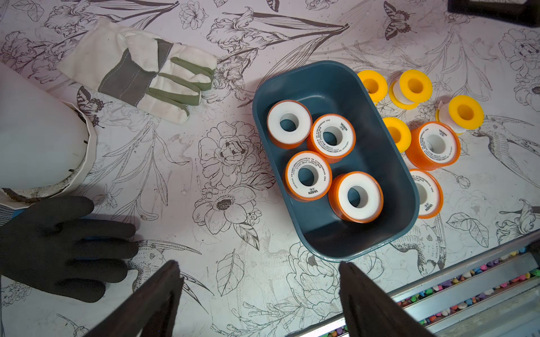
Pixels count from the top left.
If you stood in front of the camera facing into its lens, which hand would be on the side of the orange spool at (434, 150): left or right?
Left.

Listing them left to right as the camera sees them, which should I name first, the black glove at (45, 245) or the orange spool?
The black glove.

Starting at the white work glove at (154, 73) in the picture, which direction, left or right, leads horizontally to the black glove at (45, 245)?
Left.

